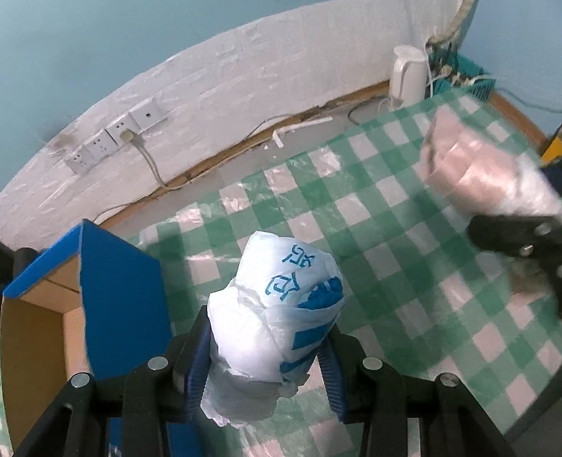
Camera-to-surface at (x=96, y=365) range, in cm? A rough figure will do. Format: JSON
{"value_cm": 13}
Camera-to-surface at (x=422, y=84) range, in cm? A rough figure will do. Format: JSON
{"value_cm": 72}
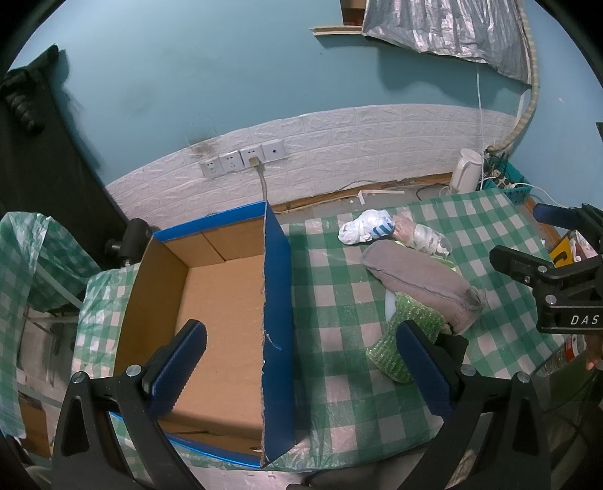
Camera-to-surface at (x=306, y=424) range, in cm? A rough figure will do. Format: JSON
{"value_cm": 22}
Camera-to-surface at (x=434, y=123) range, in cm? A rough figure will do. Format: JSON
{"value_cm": 75}
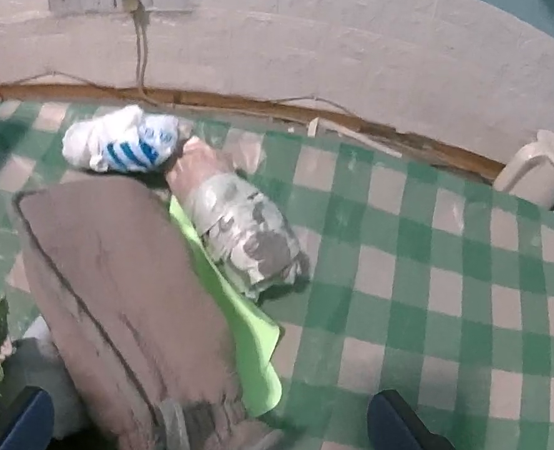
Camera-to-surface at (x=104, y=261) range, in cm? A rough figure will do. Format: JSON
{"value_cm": 20}
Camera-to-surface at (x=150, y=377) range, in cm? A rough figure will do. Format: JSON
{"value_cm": 16}
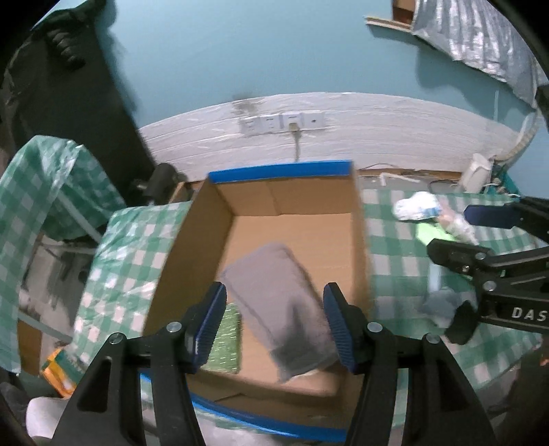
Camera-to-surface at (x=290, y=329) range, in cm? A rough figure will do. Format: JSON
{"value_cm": 21}
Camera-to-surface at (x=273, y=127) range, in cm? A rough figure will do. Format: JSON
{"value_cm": 78}
